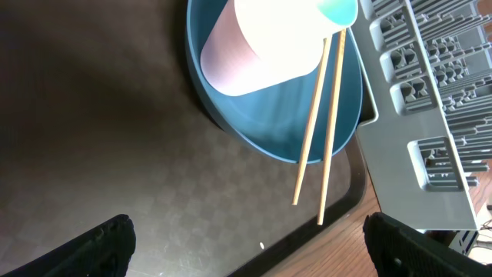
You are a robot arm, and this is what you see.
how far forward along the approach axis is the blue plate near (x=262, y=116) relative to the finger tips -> roughly 6.5 inches
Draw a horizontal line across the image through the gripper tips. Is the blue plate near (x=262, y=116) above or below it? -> above
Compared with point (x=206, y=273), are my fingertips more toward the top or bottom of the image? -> top
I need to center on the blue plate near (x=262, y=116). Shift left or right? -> right
